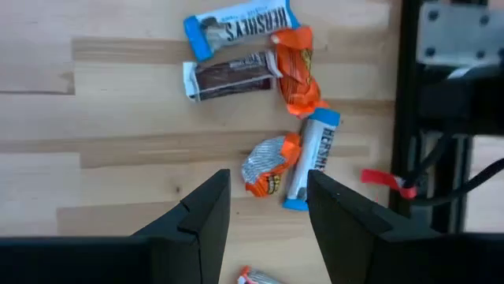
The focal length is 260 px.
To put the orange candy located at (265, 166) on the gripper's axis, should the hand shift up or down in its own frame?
down
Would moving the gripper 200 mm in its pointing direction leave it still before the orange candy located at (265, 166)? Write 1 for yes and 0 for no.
0
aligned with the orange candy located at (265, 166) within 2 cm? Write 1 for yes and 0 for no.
0
